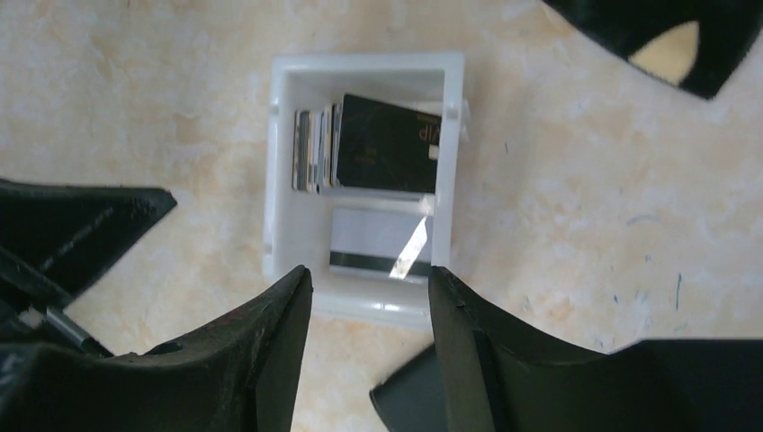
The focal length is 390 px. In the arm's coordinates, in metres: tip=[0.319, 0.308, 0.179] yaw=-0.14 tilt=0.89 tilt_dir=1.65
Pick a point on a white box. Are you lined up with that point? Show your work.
White box: at (414, 80)
Going straight down, the gripper lands at: (426, 243)
Gap right in the image ≈ 0.000 m
Gap up in the image ≈ 0.105 m
Image right, in the arm's axes = (cos(yaw), sin(yaw)) = (cos(-0.14), sin(-0.14)) = (0.990, -0.140)
Image up, in the arm's axes = (-sin(yaw), cos(yaw)) = (0.140, 0.990)
Move = gap right × image right + gap up × image up = 0.000 × (0.990, -0.140) + 0.105 × (0.140, 0.990) = (0.015, 0.104) m
Goal = tip + move = (0.319, 0.308) + (0.015, 0.104) = (0.334, 0.412) m
Length of the move = √(0.015² + 0.104²) = 0.105 m
Lined up (within 0.02 m)? 0.105 ≥ 0.02, so no
